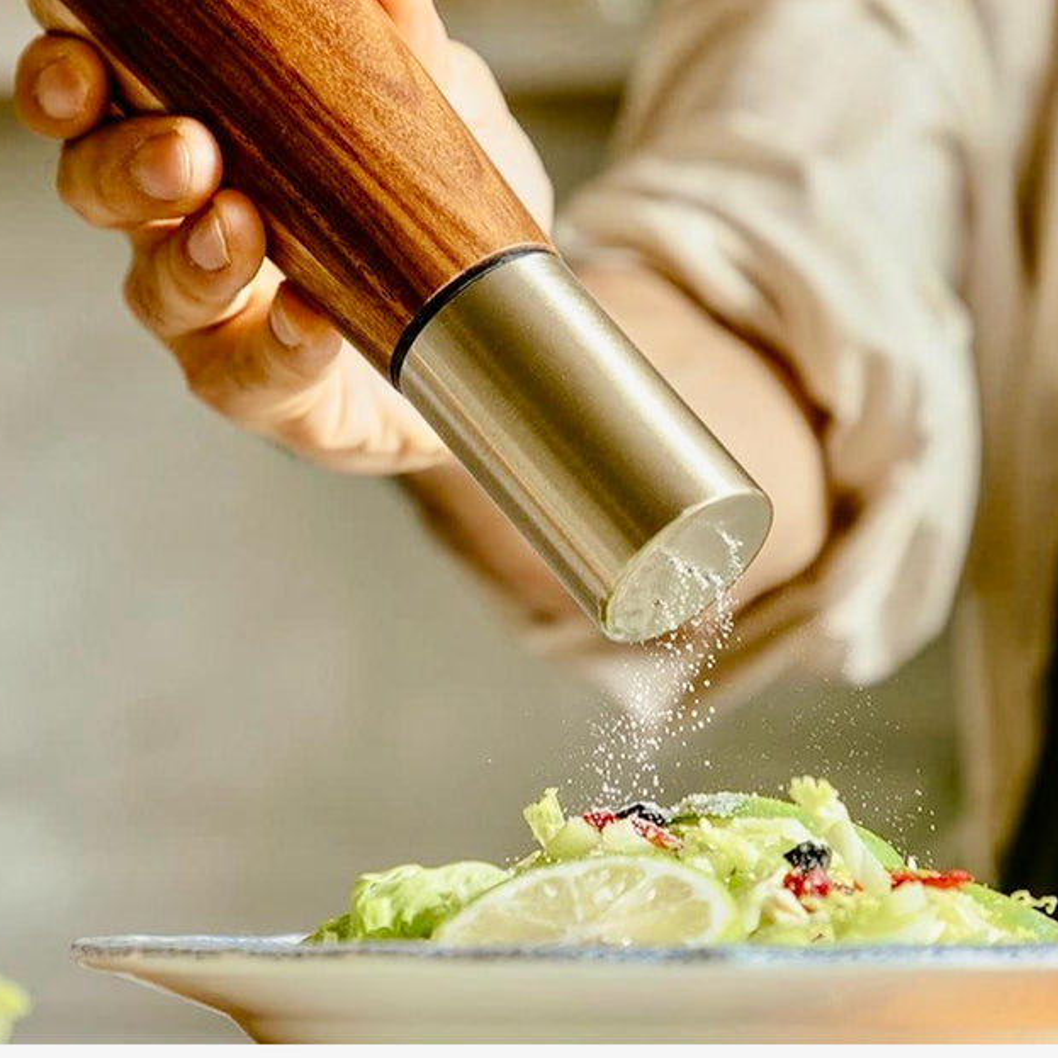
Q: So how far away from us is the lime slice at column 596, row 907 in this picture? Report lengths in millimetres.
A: 567mm
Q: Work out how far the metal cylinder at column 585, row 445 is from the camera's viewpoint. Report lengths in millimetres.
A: 568mm
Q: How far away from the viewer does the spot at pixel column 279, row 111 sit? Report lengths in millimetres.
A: 610mm
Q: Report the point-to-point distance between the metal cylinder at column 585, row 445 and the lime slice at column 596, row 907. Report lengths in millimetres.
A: 88mm
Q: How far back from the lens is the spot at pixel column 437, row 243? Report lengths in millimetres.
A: 597mm
